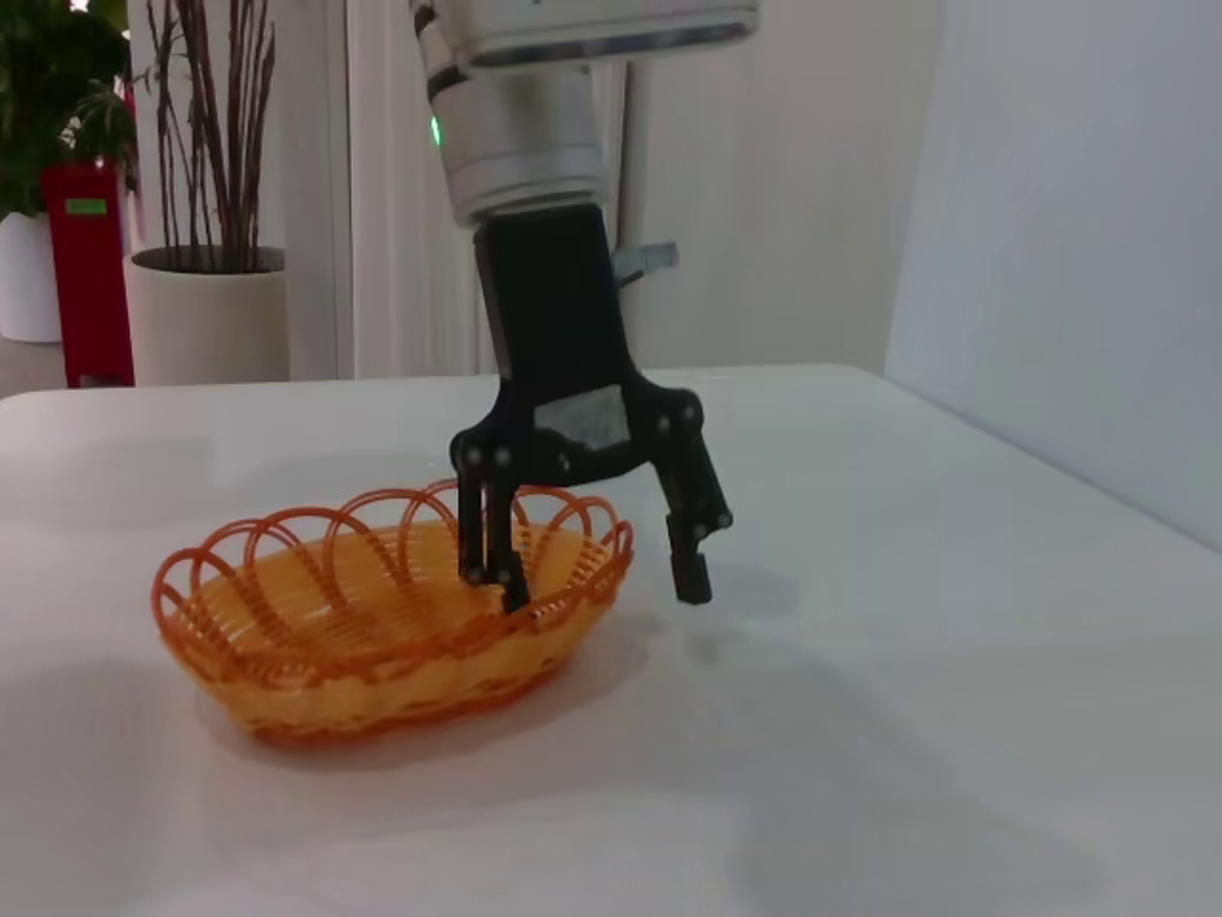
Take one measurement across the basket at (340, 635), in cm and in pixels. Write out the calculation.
True size ≈ 15.3 cm
Edges: (176, 656), (630, 560)
Size in pixels = √((630 − 176)² + (656 − 560)²) = 464 px
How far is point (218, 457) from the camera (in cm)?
63.6
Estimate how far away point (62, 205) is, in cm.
315.2
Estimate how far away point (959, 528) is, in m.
0.594
